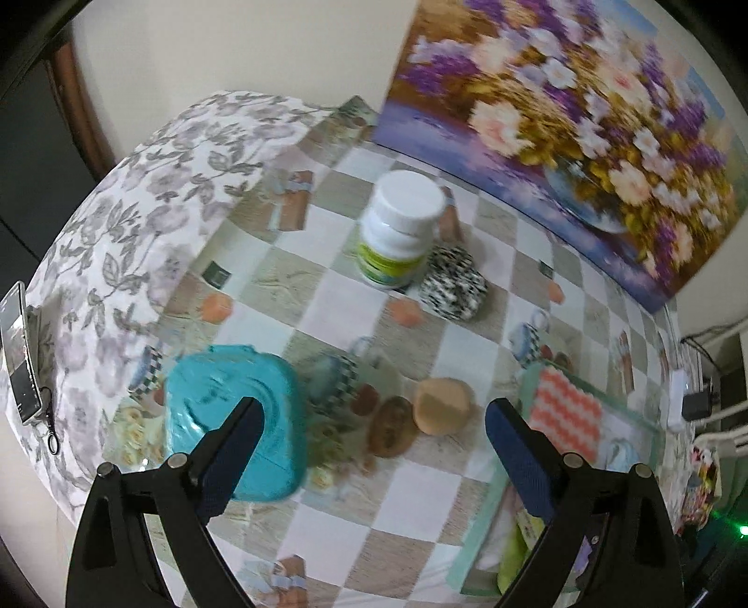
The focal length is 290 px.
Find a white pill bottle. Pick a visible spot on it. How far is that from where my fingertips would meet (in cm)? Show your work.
Where the fingertips would meet: pixel (372, 395), depth ≈ 13.1 cm
White pill bottle: pixel (403, 210), depth ≈ 17.7 cm
Forward = object depth − fingertip depth = 17.7 − 13.1 = 4.6 cm
Right of the fingertips ≈ 2.0 cm
Down from the fingertips ≈ -10.7 cm
Total distance = √(forward² + right² + down²) = √(4.6² + 2.0² + (-10.7)²) = 11.8 cm
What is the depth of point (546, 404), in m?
0.209
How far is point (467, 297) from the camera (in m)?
0.240
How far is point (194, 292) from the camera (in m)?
0.227
